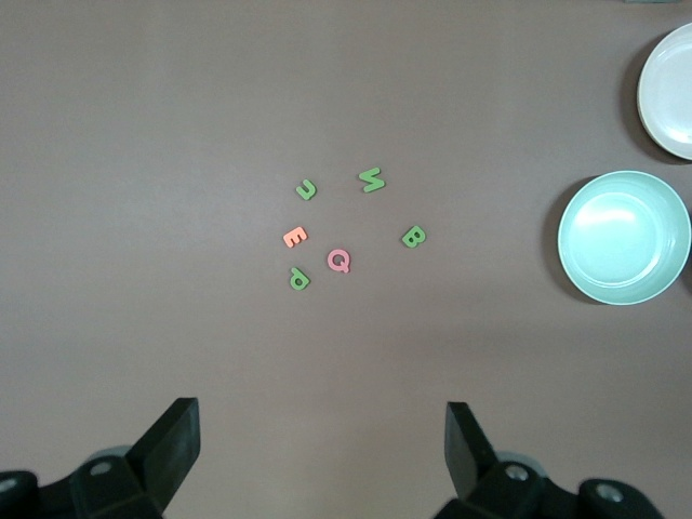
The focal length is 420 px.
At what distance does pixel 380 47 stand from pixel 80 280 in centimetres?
57.4

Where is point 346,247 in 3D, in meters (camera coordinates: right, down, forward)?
(-0.004, -0.026, 0.635)

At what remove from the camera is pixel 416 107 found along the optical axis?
0.62 meters

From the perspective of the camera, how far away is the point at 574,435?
0.66 metres

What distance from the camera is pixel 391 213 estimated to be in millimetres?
633

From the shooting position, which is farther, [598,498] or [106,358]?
[106,358]

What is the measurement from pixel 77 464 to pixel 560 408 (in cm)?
76.5

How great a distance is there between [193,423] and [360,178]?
1.713ft

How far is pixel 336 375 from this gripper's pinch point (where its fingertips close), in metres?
0.50

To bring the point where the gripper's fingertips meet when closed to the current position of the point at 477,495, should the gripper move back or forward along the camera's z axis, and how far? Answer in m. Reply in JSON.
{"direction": "back", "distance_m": 0.069}

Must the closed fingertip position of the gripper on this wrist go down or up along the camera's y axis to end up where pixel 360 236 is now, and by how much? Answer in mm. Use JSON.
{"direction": "up", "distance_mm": 104}

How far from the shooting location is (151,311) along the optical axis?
64.0cm

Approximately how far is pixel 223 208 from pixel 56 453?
18.41 inches

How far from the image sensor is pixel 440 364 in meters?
0.65

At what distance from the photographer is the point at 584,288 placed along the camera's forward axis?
0.62 m

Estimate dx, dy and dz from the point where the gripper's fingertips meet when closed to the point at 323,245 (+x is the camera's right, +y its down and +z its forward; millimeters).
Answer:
(-28, -90, 471)

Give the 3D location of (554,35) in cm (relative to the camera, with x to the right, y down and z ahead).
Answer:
(30.5, -34.1, 61.9)

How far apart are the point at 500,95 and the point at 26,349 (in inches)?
32.31

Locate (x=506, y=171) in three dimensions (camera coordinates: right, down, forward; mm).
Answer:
(237, -140, 630)

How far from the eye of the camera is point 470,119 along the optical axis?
0.62 meters

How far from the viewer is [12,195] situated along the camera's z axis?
628mm

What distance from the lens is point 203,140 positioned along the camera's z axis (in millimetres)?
625

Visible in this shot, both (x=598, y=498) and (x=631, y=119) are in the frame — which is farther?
(x=631, y=119)

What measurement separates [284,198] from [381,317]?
232 millimetres
